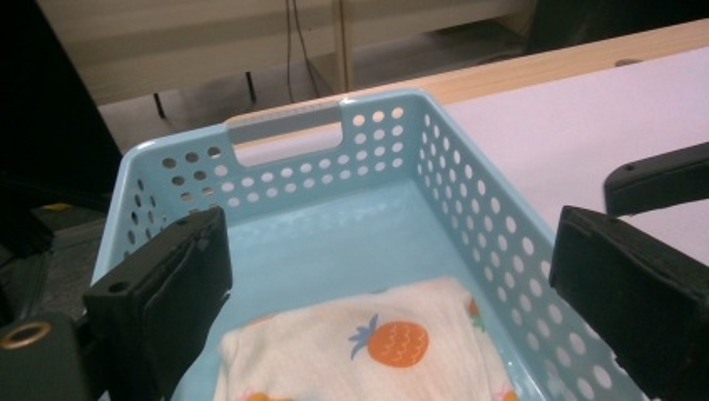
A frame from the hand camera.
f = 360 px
Of the two, pixel column 62, row 291 and pixel column 412, row 309, which is closest to the camera?
Pixel column 412, row 309

depth of pixel column 418, row 258
26.3 cm

In this photo, does pixel column 348, row 164 lie less than 51 cm from the point the shot was taken from?
Yep

Camera distance of pixel column 154, row 365?
6.3 cm

Tell me the distance from the viewpoint to pixel column 474, row 192.
22.3 cm

